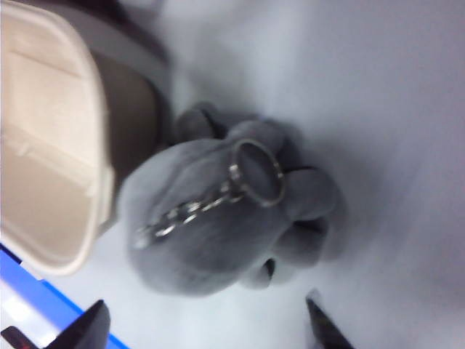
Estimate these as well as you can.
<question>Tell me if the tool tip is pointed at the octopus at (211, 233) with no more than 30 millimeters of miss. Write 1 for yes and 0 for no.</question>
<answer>1</answer>
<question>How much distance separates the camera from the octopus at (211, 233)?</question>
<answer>101 millimeters</answer>
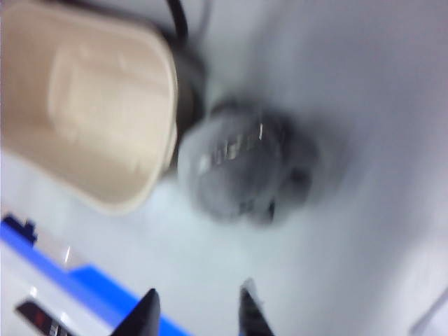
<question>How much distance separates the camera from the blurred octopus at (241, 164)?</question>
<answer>160 millimeters</answer>
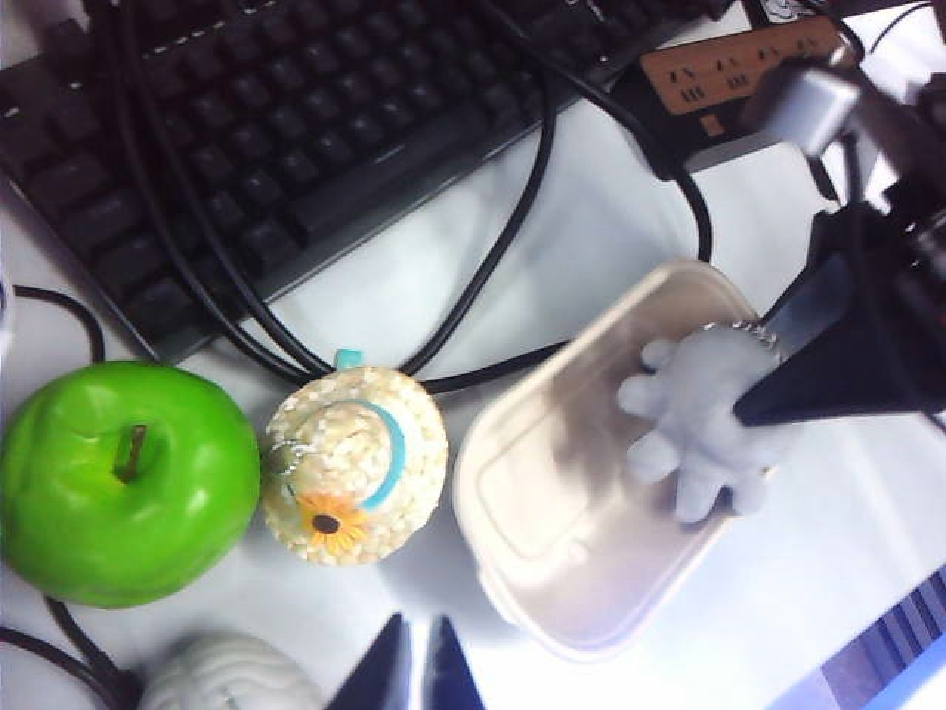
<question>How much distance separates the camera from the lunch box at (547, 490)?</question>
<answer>314 millimeters</answer>
